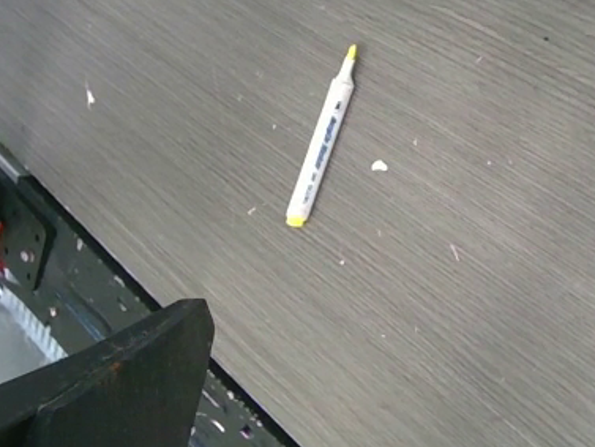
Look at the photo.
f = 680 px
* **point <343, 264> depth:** 15.9in.
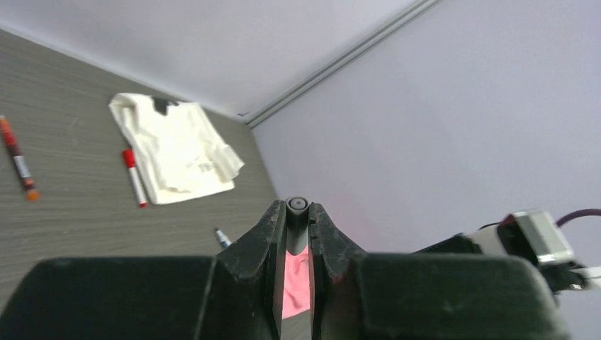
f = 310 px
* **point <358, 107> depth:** 34.9in.
